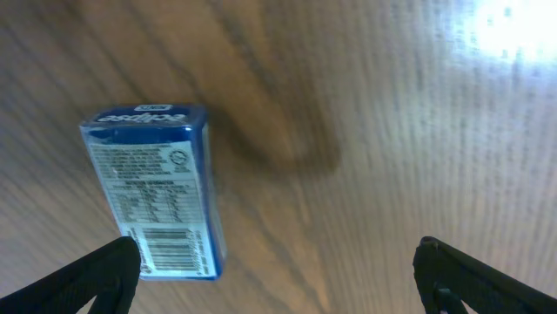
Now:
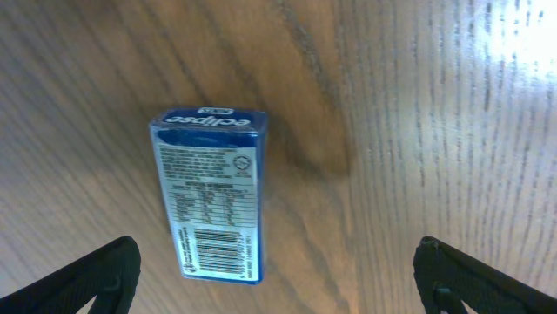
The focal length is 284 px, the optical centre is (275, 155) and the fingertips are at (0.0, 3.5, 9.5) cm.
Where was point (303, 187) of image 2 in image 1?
[254, 179]
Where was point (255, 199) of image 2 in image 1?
[198, 193]
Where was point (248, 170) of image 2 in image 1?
[186, 165]
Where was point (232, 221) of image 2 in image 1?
[179, 217]
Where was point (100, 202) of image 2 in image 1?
[50, 211]
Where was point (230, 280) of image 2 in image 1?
[188, 278]
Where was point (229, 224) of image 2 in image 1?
[176, 221]
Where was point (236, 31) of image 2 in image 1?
[165, 25]
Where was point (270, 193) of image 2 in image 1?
[221, 187]
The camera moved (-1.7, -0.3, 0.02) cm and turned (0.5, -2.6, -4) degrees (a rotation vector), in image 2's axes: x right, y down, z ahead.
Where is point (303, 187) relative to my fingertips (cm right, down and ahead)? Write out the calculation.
In image 1: (254, 179)
Lens distortion: small
With the camera's turn undone = (254, 179) rotated by (-0.5, 2.6, 4) degrees = (265, 180)
Disparity in x = 265 − 303 = -38 px
Pixels from centre = 265 − 275 = -10 px
Depth = (focal length × move right − pixels from centre × move ahead) / disparity = (284 × (-1.7) − (-10) × 0.02) / (-38) = (-482.8 − (-0.2)) / (-38) = -482.6 / (-38) = 12.7 cm
Right of the camera = (x − centre x) × depth / focal length = (303 − 275) × 12.7 / 284 = 1.3 cm
Down from the camera = (y − centre y) × depth / focal length = (187 − 155) × 12.7 / 284 = 1.4 cm
Offset = (right, down, depth) − fingertips = (1.3, 1.4, 12.7) − (0.0, 3.5, 9.5) = (1.3, -2.1, 3.2) cm
Between the fingers? no
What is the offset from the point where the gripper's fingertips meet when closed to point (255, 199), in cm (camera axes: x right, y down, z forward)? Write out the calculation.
In image 1: (198, 193)
Lens distortion: small
With the camera's turn undone = (198, 193) rotated by (-0.5, 2.6, 4) degrees = (209, 190)
Disparity in x = 209 − 255 = -46 px
Pixels from centre = 209 − 275 = -66 px
Depth = (focal length × move right − pixels from centre × move ahead) / disparity = (284 × (-1.7) − (-66) × 0.02) / (-46) = (-482.8 − (-1.32)) / (-46) = -481.48 / (-46) = 10.5 cm
Right of the camera = (x − centre x) × depth / focal length = (255 − 275) × 10.5 / 284 = -0.7 cm
Down from the camera = (y − centre y) × depth / focal length = (199 − 155) × 10.5 / 284 = 1.6 cm
Offset = (right, down, depth) − fingertips = (-0.7, 1.6, 10.5) − (0.0, 3.5, 9.5) = (-0.7, -1.9, 1.0) cm
Between the fingers? no
